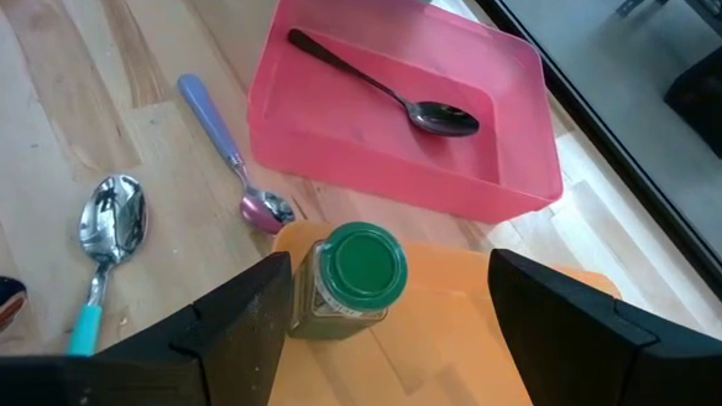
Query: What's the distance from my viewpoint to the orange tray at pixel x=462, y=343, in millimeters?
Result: 309mm
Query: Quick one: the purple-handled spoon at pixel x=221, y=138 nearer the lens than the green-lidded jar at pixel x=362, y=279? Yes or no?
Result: no
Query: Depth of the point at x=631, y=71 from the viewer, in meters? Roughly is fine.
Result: 2.36m
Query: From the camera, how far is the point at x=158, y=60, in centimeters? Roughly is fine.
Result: 33cm
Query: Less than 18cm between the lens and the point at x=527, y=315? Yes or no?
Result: yes
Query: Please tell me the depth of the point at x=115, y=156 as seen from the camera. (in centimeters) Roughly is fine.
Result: 29cm
